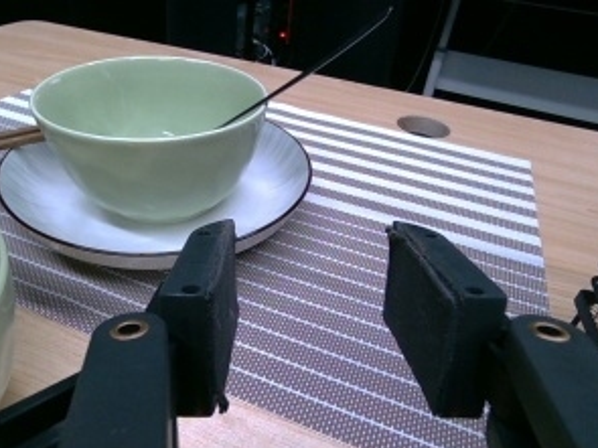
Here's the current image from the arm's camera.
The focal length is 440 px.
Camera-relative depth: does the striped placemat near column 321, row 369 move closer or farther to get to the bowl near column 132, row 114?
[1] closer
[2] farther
2
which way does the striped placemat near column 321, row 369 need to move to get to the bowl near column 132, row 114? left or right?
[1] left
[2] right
1
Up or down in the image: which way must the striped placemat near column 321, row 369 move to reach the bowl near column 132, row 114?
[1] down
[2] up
2
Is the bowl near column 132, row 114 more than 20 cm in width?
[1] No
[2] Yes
1
